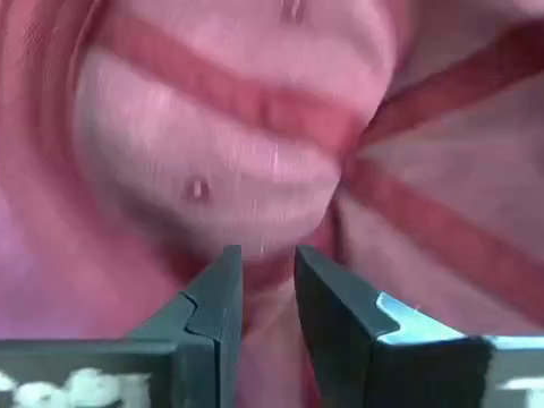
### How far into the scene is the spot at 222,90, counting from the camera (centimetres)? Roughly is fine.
13 centimetres.

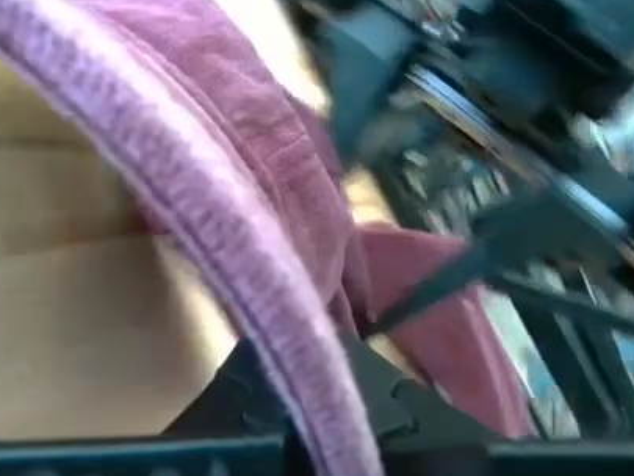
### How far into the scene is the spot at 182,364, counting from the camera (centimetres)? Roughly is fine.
27 centimetres.

